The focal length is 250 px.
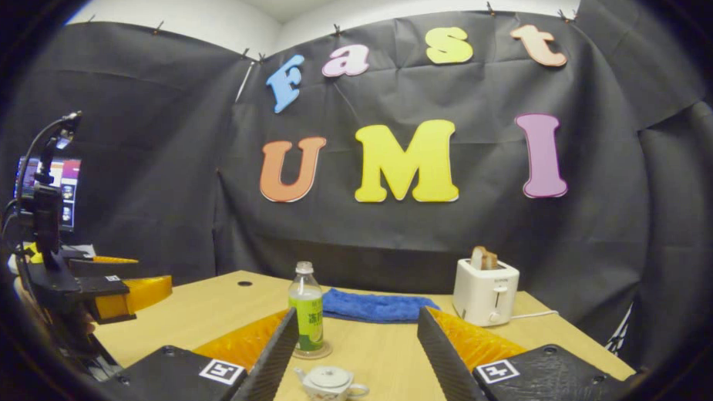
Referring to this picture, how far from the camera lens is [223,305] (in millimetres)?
625

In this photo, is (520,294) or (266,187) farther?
(266,187)

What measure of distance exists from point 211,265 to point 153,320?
760mm

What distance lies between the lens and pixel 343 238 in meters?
0.928

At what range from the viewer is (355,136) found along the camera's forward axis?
95.4 cm

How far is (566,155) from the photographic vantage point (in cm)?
61.1

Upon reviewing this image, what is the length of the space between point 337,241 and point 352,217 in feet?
0.392

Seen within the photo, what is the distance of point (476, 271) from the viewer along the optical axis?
0.569 meters

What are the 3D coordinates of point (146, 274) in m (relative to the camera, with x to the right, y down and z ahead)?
(-0.969, 0.358, 0.806)

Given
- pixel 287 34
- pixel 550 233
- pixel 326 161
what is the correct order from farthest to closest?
pixel 287 34
pixel 326 161
pixel 550 233

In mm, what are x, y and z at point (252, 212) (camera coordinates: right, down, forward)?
(-488, 55, 1124)

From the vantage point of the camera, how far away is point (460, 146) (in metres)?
0.785

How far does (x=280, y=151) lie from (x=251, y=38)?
119.8cm

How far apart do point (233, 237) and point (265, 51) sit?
1468mm

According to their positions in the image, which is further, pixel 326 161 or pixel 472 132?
pixel 326 161

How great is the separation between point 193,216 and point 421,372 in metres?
1.215

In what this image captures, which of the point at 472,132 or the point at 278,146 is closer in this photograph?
the point at 472,132

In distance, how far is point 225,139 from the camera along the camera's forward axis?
1.251 metres

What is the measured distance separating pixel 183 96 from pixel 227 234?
2.864ft

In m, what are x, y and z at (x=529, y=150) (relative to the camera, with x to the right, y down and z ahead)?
(0.556, -0.196, 0.672)

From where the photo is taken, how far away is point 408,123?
87.0 centimetres

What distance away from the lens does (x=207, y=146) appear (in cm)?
114.8

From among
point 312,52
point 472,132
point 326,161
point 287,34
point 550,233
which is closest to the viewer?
point 550,233
